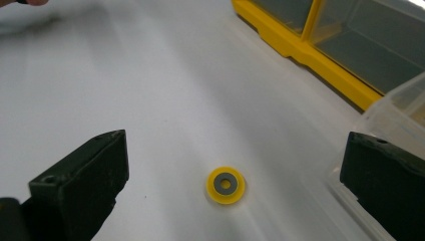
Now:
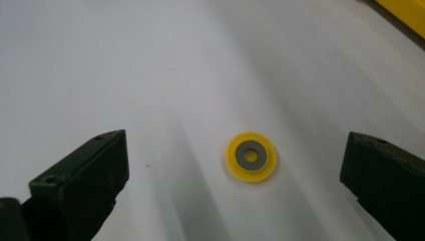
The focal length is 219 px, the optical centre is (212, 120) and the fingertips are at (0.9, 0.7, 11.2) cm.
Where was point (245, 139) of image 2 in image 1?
[221, 172]
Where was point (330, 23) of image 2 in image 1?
[282, 84]
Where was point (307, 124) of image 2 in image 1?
[268, 158]
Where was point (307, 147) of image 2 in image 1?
[268, 175]
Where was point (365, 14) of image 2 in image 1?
[305, 77]
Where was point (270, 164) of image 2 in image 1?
[240, 190]
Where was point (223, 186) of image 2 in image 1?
[204, 208]
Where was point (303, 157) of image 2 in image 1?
[265, 183]
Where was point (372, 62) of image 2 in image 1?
[312, 112]
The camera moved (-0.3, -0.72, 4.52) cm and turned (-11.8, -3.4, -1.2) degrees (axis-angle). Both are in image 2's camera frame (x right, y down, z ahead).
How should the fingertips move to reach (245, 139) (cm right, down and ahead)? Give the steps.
Same point in image 1: (221, 172)
Lens distortion: small
With the camera's turn undone = (221, 172) rotated by (11.8, 3.4, 1.2) degrees = (233, 126)
Shift in y = 126 - 139 = -13 px
Pixels from centre = 126 - 120 = 6 px
Depth = (focal length * move down - pixels from centre * move ahead) / shift = (219 * (-0.72) - 6 * 4.52) / (-13) = (-157.68 - 27.12) / (-13) = -184.8 / (-13) = 14.2 cm
Right of the camera = (x - centre x) * depth / focal length = (245 - 212) * 14.2 / 219 = 2.1 cm
Down from the camera = (y - centre y) * depth / focal length = (139 - 120) * 14.2 / 219 = 1.2 cm
From the fingertips = (right, down, depth) - fingertips = (2.1, 1.2, 14.2) - (0.9, 0.7, 11.2) = (1.2, 0.5, 3.0) cm
Between the fingers? no
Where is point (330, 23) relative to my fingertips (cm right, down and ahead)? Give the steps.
Same point in image 1: (282, 84)
Lens distortion: small
With the camera's turn undone = (282, 84) rotated by (11.8, 3.4, 1.2) degrees = (303, 36)
Shift in x = 303 - 330 = -27 px
Pixels from centre = 303 - 212 = 91 px
Depth = (focal length * move right - pixels from centre * move ahead) / shift = (219 * (-0.3) - 91 * 4.52) / (-27) = (-65.7 - 411.32) / (-27) = -477.02 / (-27) = 17.7 cm
Right of the camera ~ 9.7 cm
Down from the camera ~ -7.9 cm
From the fingertips = (right, down, depth) - fingertips = (9.7, -7.9, 17.7) - (0.9, 0.7, 11.2) = (8.8, -8.6, 6.5) cm
Between the fingers? no
